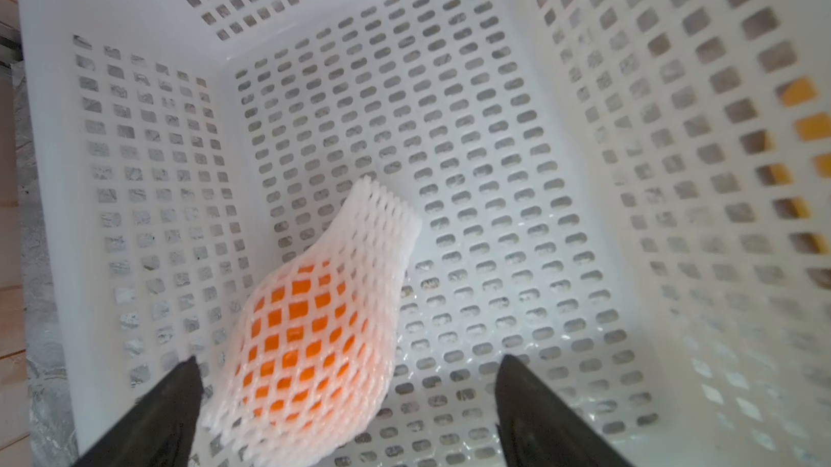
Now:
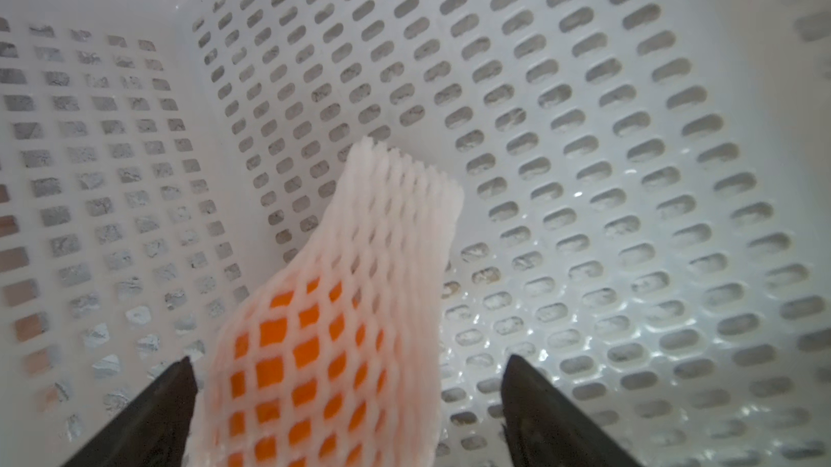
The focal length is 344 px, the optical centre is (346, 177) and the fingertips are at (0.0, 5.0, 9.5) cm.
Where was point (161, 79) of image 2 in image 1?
[208, 108]
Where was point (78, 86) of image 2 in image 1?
[157, 105]
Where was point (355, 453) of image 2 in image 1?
[338, 391]
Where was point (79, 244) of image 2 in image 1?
[149, 219]
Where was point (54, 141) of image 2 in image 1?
[140, 141]
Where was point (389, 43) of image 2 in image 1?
[383, 117]
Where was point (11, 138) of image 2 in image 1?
[116, 135]
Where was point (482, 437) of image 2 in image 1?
[416, 403]
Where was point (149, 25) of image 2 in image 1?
[205, 68]
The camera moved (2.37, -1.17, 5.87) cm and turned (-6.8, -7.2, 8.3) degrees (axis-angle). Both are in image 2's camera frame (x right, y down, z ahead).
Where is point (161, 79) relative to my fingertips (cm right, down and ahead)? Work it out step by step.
In image 1: (208, 108)
Lens distortion: small
Corrected for the turn = (208, 108) rotated by (6.8, 7.2, -8.3) degrees = (242, 86)
Disparity in x = 242 - 161 = 81 px
Pixels from centre = 242 - 346 = -104 px
Depth = (focal length * move right - pixels from centre * move ahead) / disparity = (344 * 2.37 - (-104) * 5.87) / 81 = (815.28 - (-610.48)) / 81 = 1425.76 / 81 = 17.6 cm
Right of the camera: about -9.6 cm
Down from the camera: about -4.7 cm
Offset = (right, down, depth) - fingertips = (-9.6, -4.7, 17.6) - (0.0, 5.0, 9.5) = (-9.6, -9.7, 8.1) cm
Between the fingers? no
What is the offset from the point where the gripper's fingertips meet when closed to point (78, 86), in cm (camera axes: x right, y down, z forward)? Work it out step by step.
In image 1: (157, 105)
Lens distortion: small
Corrected for the turn = (157, 105) rotated by (6.8, 7.2, -8.3) degrees = (195, 91)
Disparity in x = 195 - 78 = 117 px
Pixels from centre = 195 - 346 = -151 px
Depth = (focal length * move right - pixels from centre * move ahead) / disparity = (344 * 2.37 - (-151) * 5.87) / 117 = (815.28 - (-886.37)) / 117 = 1701.65 / 117 = 14.5 cm
Right of the camera: about -11.3 cm
Down from the camera: about -3.6 cm
Offset = (right, down, depth) - fingertips = (-11.3, -3.6, 14.5) - (0.0, 5.0, 9.5) = (-11.3, -8.6, 5.0) cm
Between the fingers? no
